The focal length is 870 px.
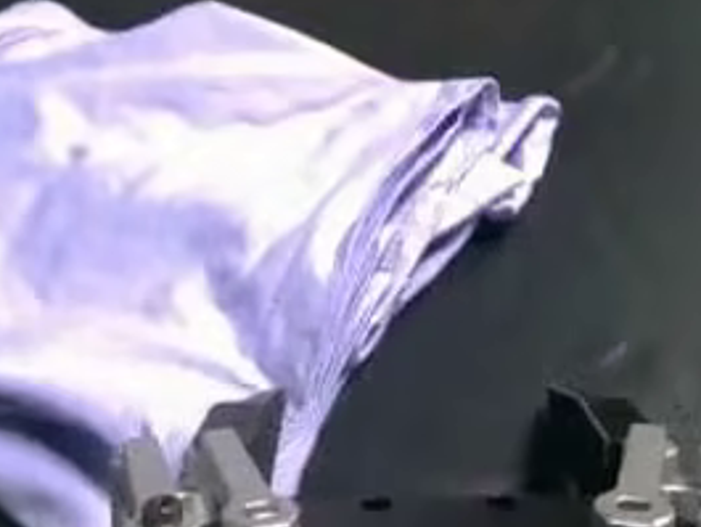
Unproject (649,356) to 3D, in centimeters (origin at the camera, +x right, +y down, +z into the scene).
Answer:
(8.5, 2.6, 24.8)

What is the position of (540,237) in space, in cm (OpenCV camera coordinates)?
(6.4, -0.9, 29.1)

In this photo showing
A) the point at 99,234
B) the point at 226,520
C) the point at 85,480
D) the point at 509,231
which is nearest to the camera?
the point at 226,520

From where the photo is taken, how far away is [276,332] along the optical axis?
0.765 ft

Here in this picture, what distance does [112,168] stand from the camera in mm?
274

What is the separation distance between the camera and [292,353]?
23.0cm

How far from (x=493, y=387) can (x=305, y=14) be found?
0.253 metres

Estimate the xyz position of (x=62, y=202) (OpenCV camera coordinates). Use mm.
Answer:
(-88, -19, 270)

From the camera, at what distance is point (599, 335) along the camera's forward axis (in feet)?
0.840

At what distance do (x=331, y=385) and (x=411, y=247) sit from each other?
5.3cm

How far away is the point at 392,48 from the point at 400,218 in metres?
0.160

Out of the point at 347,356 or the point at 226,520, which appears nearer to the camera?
the point at 226,520

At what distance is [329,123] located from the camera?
0.282 m

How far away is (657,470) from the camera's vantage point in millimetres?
169

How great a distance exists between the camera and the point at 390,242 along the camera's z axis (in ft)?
0.842

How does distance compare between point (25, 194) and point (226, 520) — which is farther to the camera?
point (25, 194)

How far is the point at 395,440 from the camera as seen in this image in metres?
0.236

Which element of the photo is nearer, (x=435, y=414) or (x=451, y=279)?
(x=435, y=414)

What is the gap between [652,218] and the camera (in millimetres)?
292

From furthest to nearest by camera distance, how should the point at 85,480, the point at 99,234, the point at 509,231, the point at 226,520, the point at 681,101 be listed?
the point at 681,101 → the point at 509,231 → the point at 99,234 → the point at 85,480 → the point at 226,520

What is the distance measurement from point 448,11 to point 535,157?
0.479 ft

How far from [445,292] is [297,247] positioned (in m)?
0.056

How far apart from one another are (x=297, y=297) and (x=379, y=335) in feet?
0.119
